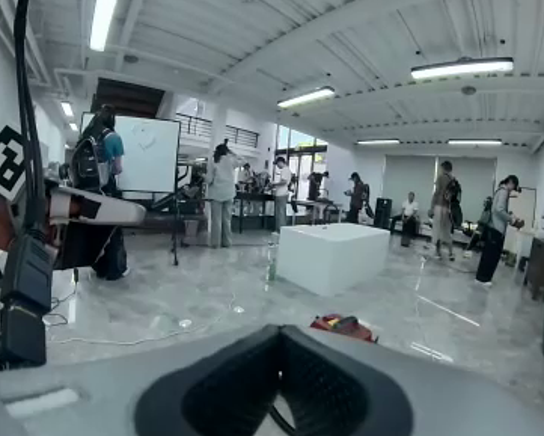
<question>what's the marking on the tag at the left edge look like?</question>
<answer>It's a black and white blocky pattern, like a fiducial marker.</answer>
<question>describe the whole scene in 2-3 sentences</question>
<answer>It's a large room with a shiny grey floor, a white ceiling and long strip lights. People are standing around the room, some near tables at the back, with a whiteboard on the left and a big white block in the middle. Dark gripper parts fill the bottom of the view, with a small red and yellow item on the floor just beyond them.</answer>
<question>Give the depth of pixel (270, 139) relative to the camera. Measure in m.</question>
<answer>The distance from the camera to pixel (270, 139) is 5.75 m.</answer>
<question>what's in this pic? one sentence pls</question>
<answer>A wide-angle view of a bright indoor workspace where several people stand around a large white box-like block, with a dark gripper in the foreground.</answer>
